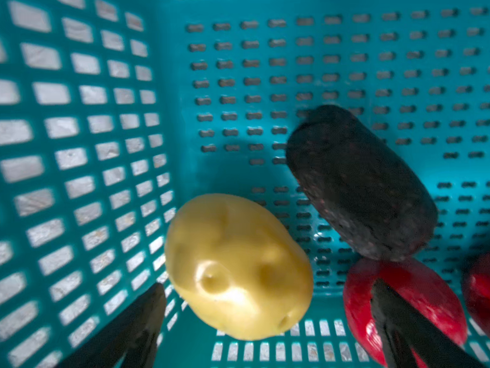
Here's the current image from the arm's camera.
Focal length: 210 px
Prompt: Robot, is the teal basket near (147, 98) under 2 inches from your finger tips?
Response: nope

Prompt: Robot, is the red fruit near (407, 276) under 5 inches from your finger tips?
Response: yep

Prompt: Robot, is the yellow potato-like food under 2 inches from your finger tips?
Response: yep

